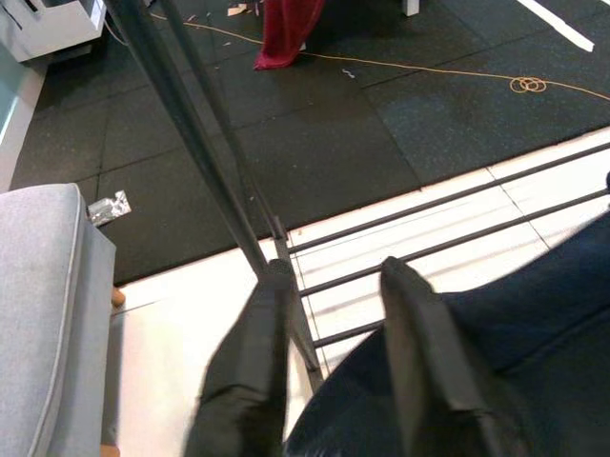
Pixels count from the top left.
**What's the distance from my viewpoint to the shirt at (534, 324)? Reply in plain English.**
Around 0.080 m.

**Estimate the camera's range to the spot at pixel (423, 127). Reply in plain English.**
It's about 1.104 m away.

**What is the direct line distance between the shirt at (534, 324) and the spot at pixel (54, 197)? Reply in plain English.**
It's about 0.809 m.

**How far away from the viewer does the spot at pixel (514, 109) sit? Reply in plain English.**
1.083 m or so.

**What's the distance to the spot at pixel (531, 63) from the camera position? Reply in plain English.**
It's 1.182 m away.

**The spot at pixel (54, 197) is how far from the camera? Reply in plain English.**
It's roughly 0.706 m from the lens.

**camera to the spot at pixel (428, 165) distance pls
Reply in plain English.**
1.020 m from the camera.

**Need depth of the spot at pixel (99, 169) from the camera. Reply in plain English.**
Somewhere near 1.242 m.

